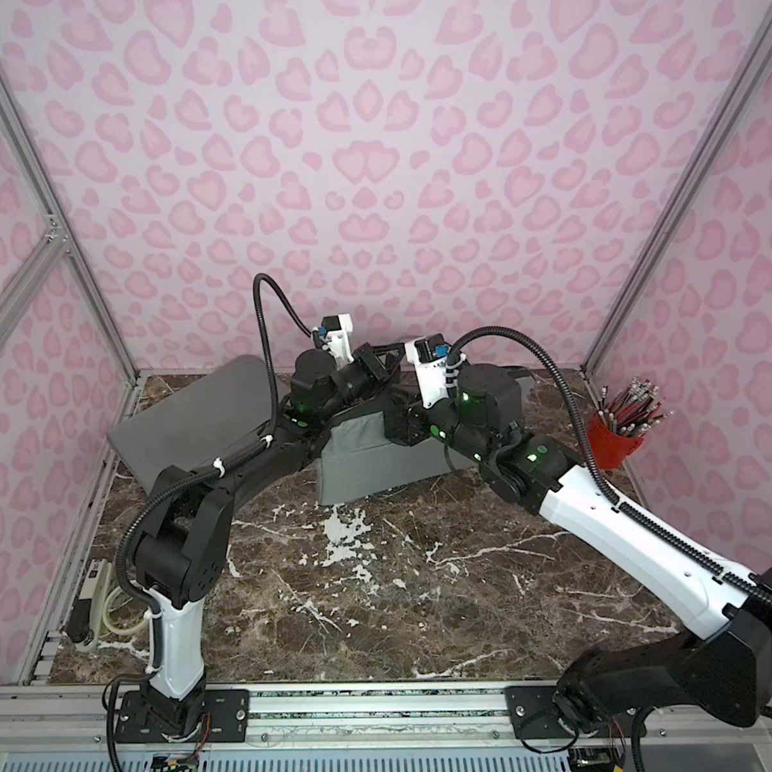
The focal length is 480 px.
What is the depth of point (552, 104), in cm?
82.3
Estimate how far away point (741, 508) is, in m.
0.827
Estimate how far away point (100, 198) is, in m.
0.932
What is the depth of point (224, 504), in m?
0.512
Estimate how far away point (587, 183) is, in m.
0.919
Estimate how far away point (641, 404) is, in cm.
94.8
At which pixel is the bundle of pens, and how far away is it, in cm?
(637, 394), 93.4 cm
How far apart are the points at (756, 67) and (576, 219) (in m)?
0.316
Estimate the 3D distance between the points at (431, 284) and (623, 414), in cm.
48.1
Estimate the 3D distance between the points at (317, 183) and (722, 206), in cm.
72.8
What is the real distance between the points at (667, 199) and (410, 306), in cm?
53.6
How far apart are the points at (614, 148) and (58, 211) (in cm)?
103.5
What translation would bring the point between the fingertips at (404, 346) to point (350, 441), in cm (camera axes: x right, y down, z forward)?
-9.3, 16.1, -4.4
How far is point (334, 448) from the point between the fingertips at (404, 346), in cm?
21.4
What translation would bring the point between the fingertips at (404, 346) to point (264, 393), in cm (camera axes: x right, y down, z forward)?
-22.0, 8.5, -12.8
